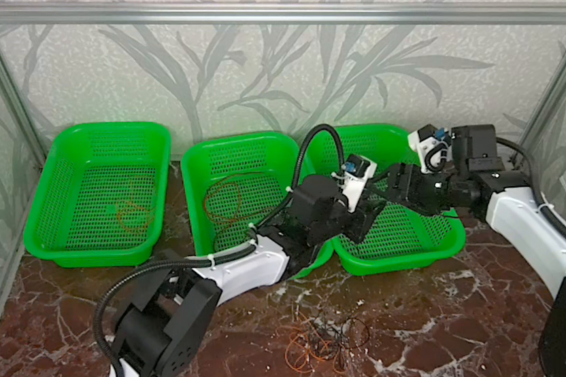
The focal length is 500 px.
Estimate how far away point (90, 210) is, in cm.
112.9
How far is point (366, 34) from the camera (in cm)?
103.0
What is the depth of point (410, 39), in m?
1.044
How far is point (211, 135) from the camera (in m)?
1.232
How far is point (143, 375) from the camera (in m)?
0.571
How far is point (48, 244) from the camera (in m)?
1.036
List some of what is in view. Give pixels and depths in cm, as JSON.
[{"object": "orange cable", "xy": [130, 212], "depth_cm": 112.8}, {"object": "tangled cable pile", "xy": [315, 337], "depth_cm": 93.0}]
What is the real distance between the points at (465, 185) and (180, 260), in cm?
40.8
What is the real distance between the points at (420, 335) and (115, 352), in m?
0.598
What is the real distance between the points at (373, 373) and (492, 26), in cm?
72.9
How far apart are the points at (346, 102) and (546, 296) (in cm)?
58.6
